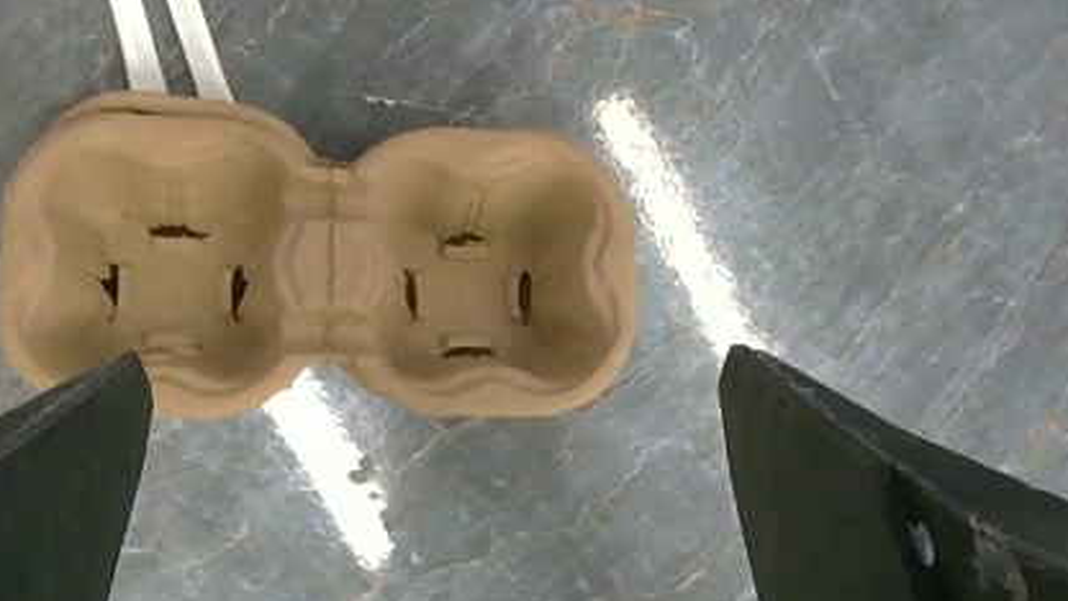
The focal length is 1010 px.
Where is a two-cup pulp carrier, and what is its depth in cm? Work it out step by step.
Location: (319, 273)
Edges: (1, 238), (635, 301)
Apparent size = sqrt((635 - 1)^2 + (301 - 238)^2) = 637 px
Physical size ≈ 21.4 cm
Distance = focal length * physical size / apparent size = 1010 * 21.4 / 637 = 33.9 cm
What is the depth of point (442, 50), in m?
0.414
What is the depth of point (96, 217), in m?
0.367
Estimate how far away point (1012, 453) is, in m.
0.465
